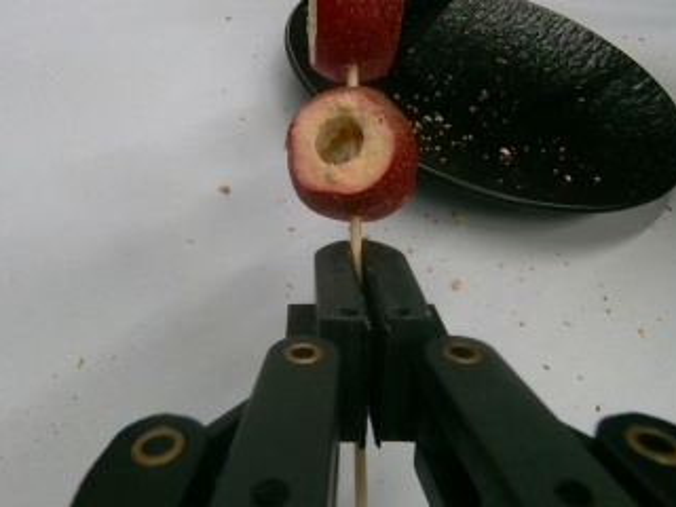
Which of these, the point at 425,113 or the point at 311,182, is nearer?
the point at 311,182

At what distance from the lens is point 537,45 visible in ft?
0.95

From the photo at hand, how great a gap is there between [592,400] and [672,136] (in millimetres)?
155

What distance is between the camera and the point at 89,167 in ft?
0.57

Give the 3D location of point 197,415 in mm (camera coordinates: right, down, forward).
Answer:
(-40, 45, 126)

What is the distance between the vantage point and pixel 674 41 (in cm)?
37.6

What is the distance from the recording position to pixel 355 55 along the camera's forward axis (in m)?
0.11

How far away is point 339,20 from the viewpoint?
0.10 m

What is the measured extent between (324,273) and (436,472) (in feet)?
0.14

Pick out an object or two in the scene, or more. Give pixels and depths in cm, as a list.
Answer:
- skewer [353, 233]: 9.9 cm

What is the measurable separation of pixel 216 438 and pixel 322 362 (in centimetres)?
1.9

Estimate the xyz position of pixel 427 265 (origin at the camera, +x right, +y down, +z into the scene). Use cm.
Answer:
(3.4, 0.4, 17.9)

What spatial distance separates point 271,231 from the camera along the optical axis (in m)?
0.17

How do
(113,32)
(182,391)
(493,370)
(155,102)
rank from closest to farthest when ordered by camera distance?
(493,370)
(182,391)
(155,102)
(113,32)

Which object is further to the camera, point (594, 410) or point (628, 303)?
point (628, 303)

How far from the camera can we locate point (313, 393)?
6.3cm

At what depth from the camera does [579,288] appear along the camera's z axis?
7.36 inches

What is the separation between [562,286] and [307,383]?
0.502 ft
